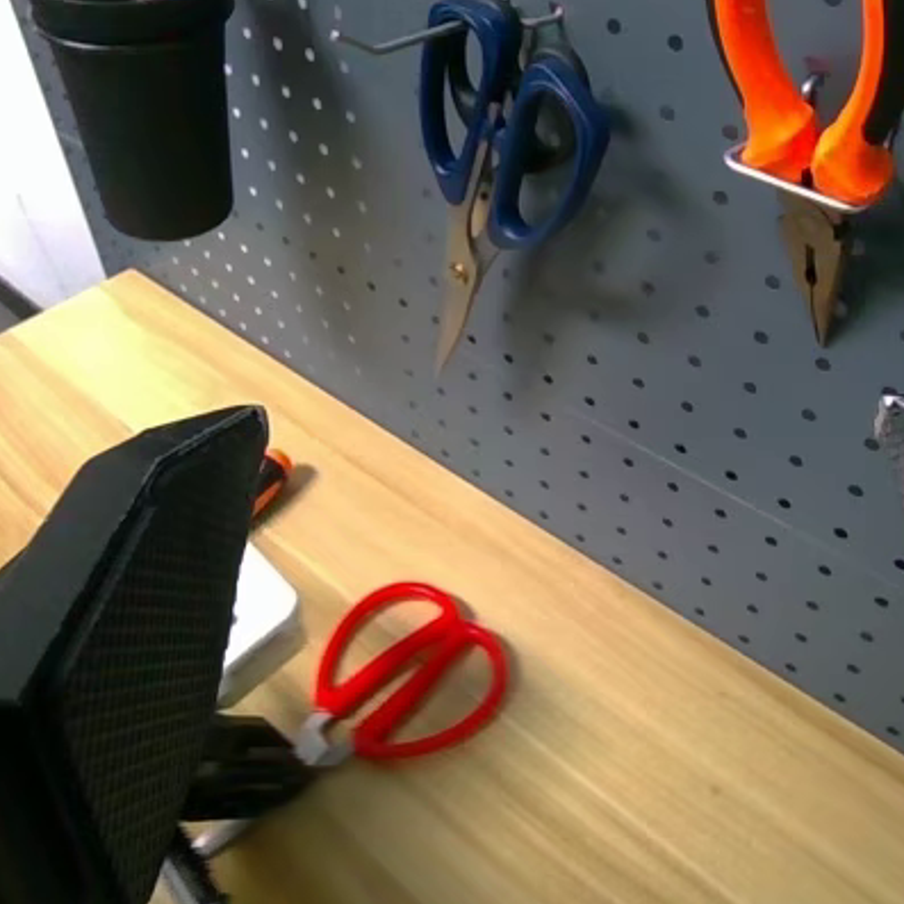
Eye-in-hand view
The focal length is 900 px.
the black cup seen at (140, 62) camera depth (cm): 37
the red-handled scissors seen at (438, 647) camera depth (cm): 44
the blue scissors seen at (533, 119) camera depth (cm): 31
the pliers seen at (843, 165) camera depth (cm): 23
the red-handled scissors seen at (438, 647) width estimate (cm): 9
